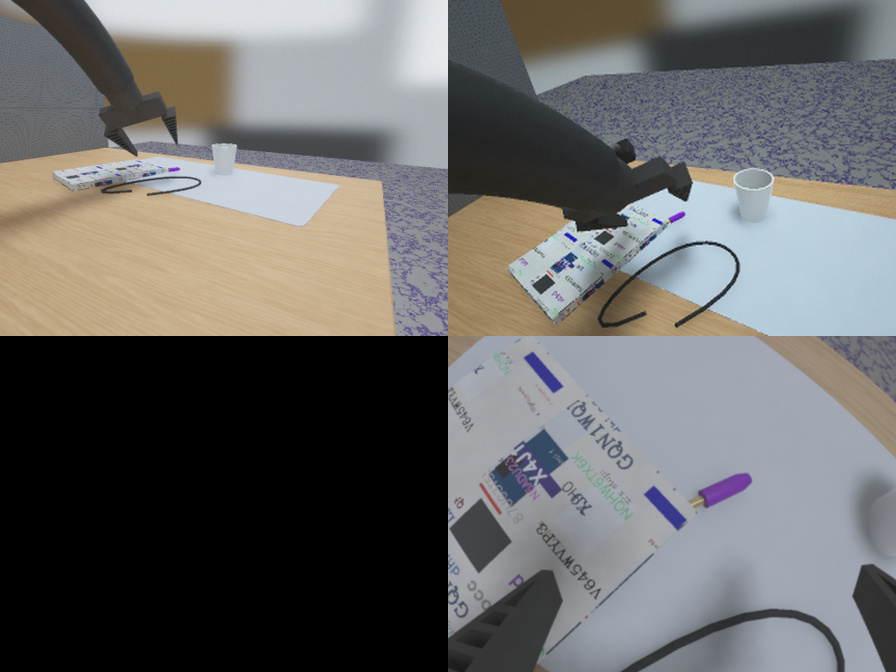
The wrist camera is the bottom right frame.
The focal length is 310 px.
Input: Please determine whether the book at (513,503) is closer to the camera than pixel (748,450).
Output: yes
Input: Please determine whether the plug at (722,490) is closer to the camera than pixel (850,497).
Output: yes
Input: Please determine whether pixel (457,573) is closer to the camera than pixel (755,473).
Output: yes
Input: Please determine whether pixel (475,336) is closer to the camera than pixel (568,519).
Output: no
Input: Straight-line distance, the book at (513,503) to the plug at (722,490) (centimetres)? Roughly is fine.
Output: 11 centimeters
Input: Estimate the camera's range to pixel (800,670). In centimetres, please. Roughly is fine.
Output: 17 centimeters
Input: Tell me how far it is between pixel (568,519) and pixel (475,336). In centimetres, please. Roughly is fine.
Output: 17 centimeters
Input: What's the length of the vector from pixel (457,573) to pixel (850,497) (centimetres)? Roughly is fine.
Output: 26 centimeters
